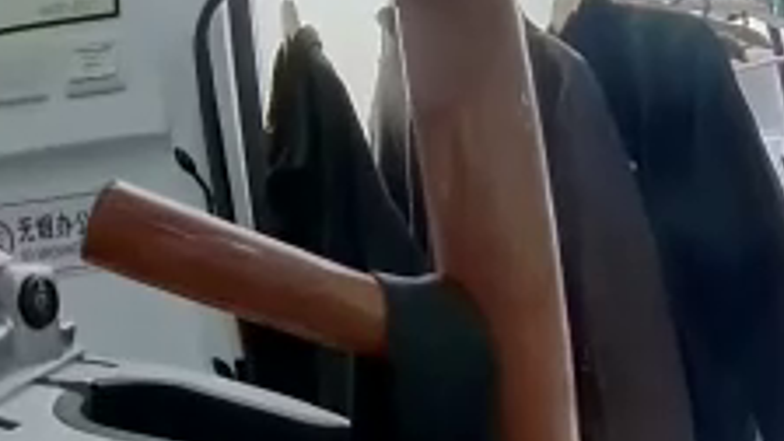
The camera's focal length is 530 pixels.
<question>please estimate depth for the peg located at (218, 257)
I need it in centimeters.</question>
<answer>10.1 cm.</answer>
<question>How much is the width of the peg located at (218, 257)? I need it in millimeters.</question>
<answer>17 mm.</answer>
